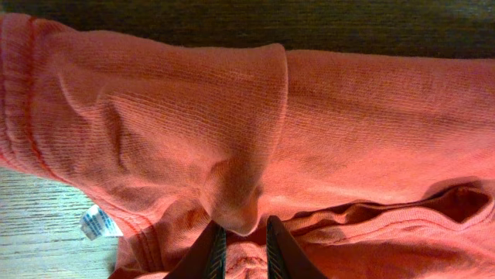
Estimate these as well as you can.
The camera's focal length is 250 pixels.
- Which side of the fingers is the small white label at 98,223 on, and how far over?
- 67 millimeters left.
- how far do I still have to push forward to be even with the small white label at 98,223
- 14 millimeters.
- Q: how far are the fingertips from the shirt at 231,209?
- 17 millimeters.
